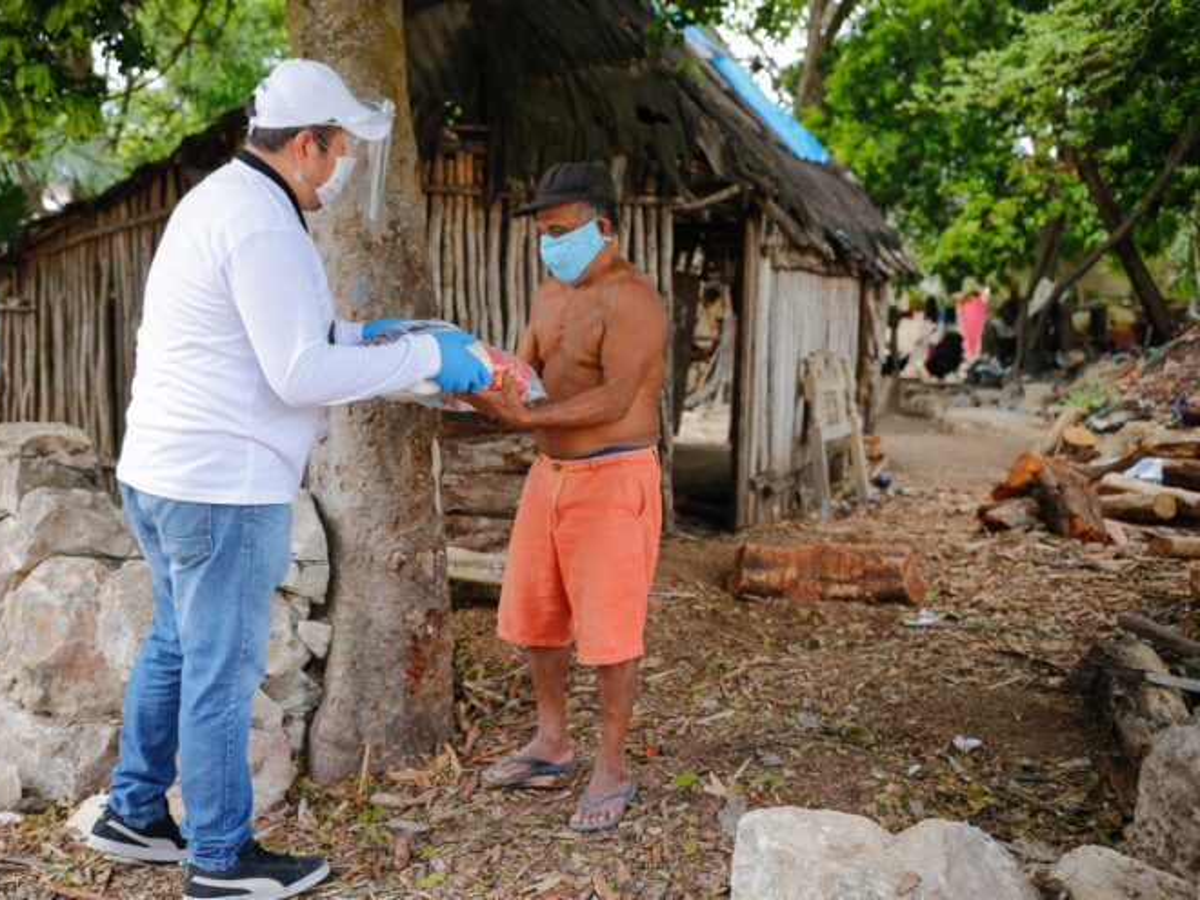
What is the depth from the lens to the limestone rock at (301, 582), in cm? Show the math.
Opposite edges: (280, 582), (329, 582)
True size across the view ~ 18.4 cm
Apparent size = 329 - 280 = 49 px
Focal length ~ 1090 px
Depth = focal length * true size / apparent size = 1090 * 18.4 / 49 = 409.3 cm
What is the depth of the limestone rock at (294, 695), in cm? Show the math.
Opposite edges: (261, 689), (321, 689)
True size across the view ~ 22.2 cm
Apparent size = 321 - 261 = 60 px
Depth = focal length * true size / apparent size = 1090 * 22.2 / 60 = 403.3 cm
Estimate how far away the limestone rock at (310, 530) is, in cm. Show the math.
Opposite edges: (308, 492), (308, 562)
True size across the view ~ 25.8 cm
Apparent size = 562 - 492 = 70 px
Depth = focal length * true size / apparent size = 1090 * 25.8 / 70 = 401.7 cm
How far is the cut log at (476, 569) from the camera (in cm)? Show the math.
Opposite edges: (446, 564), (504, 568)
True size across the view ~ 30.2 cm
Apparent size = sqrt((504 - 446)**2 + (568 - 564)**2) = 58 px
Depth = focal length * true size / apparent size = 1090 * 30.2 / 58 = 567.6 cm
